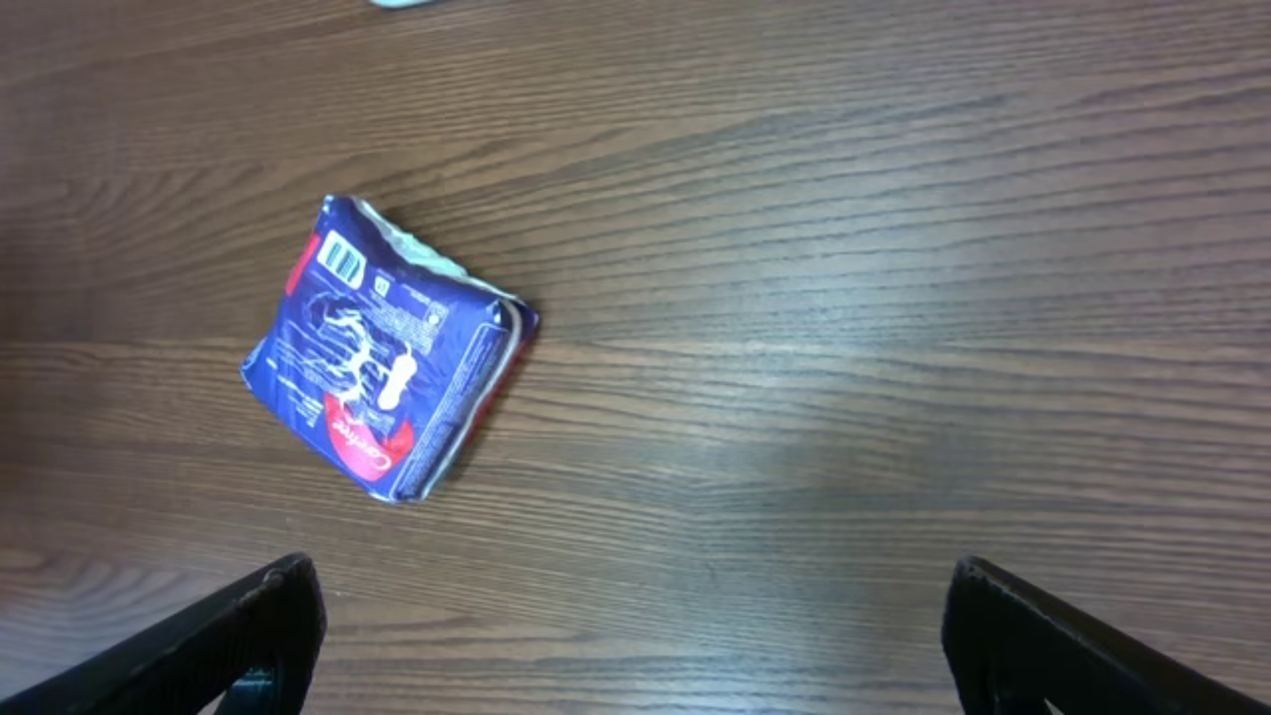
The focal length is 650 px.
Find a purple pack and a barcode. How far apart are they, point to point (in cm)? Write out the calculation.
Purple pack: pixel (378, 366), depth ≈ 33.5 cm
Barcode: pixel (342, 257), depth ≈ 34.2 cm
Difference in the image plane ≈ 6.2 cm
Depth difference = 34.2 - 33.5 = 0.7 cm
Total distance = √(difference in the image plane² + depth difference²) = √(6.2² + 0.7²) = 6.2 cm
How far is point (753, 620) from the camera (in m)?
0.335
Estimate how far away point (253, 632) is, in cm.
7.9
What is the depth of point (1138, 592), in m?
0.287
